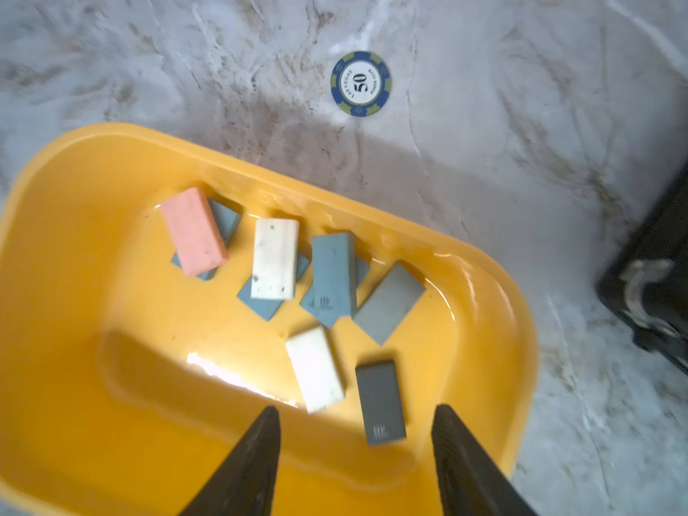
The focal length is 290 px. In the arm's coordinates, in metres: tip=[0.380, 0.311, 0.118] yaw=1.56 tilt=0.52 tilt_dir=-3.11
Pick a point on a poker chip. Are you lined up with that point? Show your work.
Poker chip: at (361, 84)
Where the gripper would land: (362, 349)
Gap right in the picture ≈ -0.001 m
Gap up in the picture ≈ 0.162 m
Picture right, in the arm's axes = (cos(yaw), sin(yaw)) = (cos(1.56), sin(1.56)) = (0.011, 1.000)
Picture up, in the arm's axes = (-sin(yaw), cos(yaw)) = (-1.000, 0.011)
Move = gap right · picture right + gap up · picture up = -0.001 · (0.011, 1.000) + 0.162 · (-1.000, 0.011) = (-0.162, 0.001) m
Target = tip + move = (0.380, 0.311) + (-0.162, 0.001) = (0.218, 0.312) m
Length of the move = √((-0.162)² + 0.001²) = 0.162 m
Lined up (within 0.02 m)? 0.162 ≥ 0.02, so no
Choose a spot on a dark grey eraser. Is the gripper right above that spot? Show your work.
Dark grey eraser: at (380, 403)
Where the gripper would land: (362, 349)
Gap right in the picture ≈ 0.011 m
Gap up in the picture ≈ -0.030 m
Picture right, in the arm's axes = (cos(yaw), sin(yaw)) = (cos(1.56), sin(1.56)) = (0.011, 1.000)
Picture up, in the arm's axes = (-sin(yaw), cos(yaw)) = (-1.000, 0.011)
Move = gap right · picture right + gap up · picture up = 0.011 · (0.011, 1.000) + (-0.030) · (-1.000, 0.011) = (0.030, 0.011) m
Target = tip + move = (0.380, 0.311) + (0.030, 0.011) = (0.410, 0.322) m
Length of the move = √(0.030² + 0.011²) = 0.032 m
Lined up (within 0.02 m)? 0.032 ≥ 0.02, so no
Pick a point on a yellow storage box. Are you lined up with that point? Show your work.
Yellow storage box: at (527, 339)
Where the gripper would land: (362, 349)
Gap right in the picture ≈ 0.073 m
Gap up in the picture ≈ 0.019 m
Picture right, in the arm's axes = (cos(yaw), sin(yaw)) = (cos(1.56), sin(1.56)) = (0.011, 1.000)
Picture up, in the arm's axes = (-sin(yaw), cos(yaw)) = (-1.000, 0.011)
Move = gap right · picture right + gap up · picture up = 0.073 · (0.011, 1.000) + 0.019 · (-1.000, 0.011) = (-0.018, 0.073) m
Target = tip + move = (0.380, 0.311) + (-0.018, 0.073) = (0.362, 0.384) m
Length of the move = √((-0.018)² + 0.073²) = 0.075 m
Lined up (within 0.02 m)? 0.075 ≥ 0.02, so no
